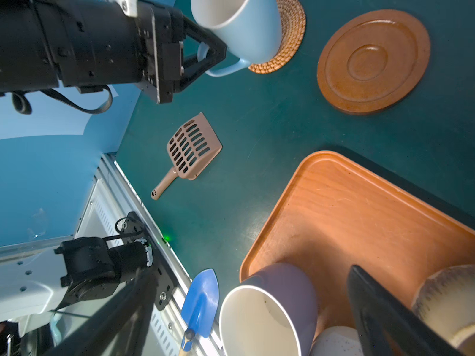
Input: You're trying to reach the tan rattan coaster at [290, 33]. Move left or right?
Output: I'd say right.
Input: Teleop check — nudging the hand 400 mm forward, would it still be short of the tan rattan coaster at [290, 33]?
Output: no
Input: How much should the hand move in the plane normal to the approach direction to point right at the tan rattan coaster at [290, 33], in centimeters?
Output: It's 7 cm to the right and 12 cm up.
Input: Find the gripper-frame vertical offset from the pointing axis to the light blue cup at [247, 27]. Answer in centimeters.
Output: For the arm to point straight at the light blue cup at [247, 27], its up/down shift in gripper coordinates is 11 cm up.
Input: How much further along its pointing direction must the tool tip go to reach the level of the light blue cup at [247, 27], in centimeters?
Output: Roughly 18 cm ahead of the tips.
